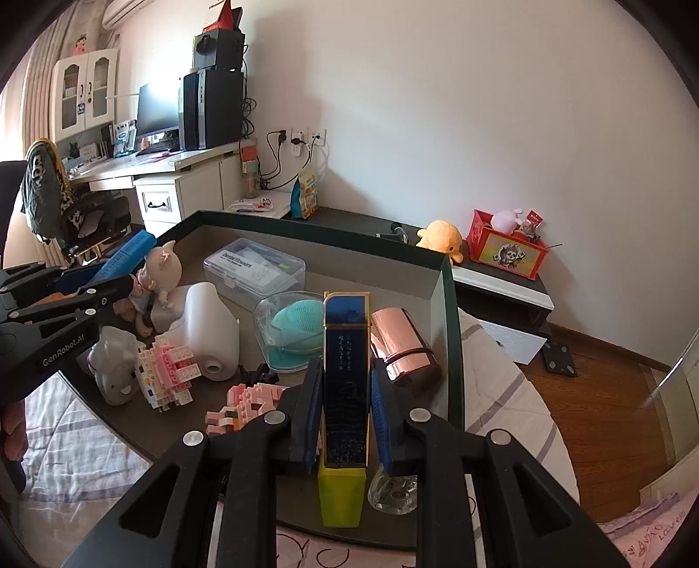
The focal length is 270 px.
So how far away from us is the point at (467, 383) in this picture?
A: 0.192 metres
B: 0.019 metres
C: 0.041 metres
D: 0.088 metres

A

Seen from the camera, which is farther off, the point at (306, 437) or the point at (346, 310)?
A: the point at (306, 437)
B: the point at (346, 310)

B

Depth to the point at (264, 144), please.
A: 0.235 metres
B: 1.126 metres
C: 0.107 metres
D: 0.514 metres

B

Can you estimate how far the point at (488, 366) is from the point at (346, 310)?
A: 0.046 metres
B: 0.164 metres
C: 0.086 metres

B

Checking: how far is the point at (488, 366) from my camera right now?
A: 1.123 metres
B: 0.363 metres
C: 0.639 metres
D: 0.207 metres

D

